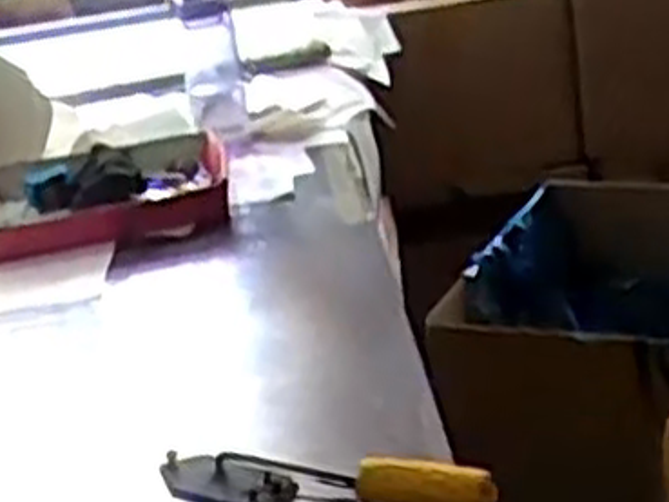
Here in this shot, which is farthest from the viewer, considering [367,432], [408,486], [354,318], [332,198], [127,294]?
[332,198]

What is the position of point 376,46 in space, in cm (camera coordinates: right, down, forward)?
(8.2, -40.1, 251.6)

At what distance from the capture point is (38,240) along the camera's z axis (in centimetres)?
157.2

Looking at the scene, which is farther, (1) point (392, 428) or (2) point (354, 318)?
(2) point (354, 318)

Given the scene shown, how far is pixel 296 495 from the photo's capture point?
3.319ft

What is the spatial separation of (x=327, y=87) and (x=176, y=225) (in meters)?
0.61

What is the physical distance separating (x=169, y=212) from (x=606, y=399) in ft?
2.01

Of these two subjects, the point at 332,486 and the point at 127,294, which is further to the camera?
the point at 127,294

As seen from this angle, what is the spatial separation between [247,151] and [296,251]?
44.1cm

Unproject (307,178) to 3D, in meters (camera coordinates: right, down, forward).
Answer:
(-0.036, -0.097, 1.733)

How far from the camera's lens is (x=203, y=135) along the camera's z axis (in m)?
1.87

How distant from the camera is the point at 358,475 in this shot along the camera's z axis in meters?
0.98

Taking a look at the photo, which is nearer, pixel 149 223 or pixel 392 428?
pixel 392 428

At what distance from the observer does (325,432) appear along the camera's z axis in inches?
44.65

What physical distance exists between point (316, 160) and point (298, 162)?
0.085 ft

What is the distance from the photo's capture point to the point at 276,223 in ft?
5.28

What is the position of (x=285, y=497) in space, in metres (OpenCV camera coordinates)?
(-0.038, 0.193, 1.011)

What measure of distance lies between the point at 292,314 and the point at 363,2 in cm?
158.8

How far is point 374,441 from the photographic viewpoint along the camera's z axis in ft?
3.72

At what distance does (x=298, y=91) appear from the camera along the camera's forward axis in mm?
2042

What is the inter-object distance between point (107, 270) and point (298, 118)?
54.1 cm

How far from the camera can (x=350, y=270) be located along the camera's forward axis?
1.41m

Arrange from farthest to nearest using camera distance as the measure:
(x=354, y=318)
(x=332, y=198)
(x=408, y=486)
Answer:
(x=332, y=198) → (x=354, y=318) → (x=408, y=486)
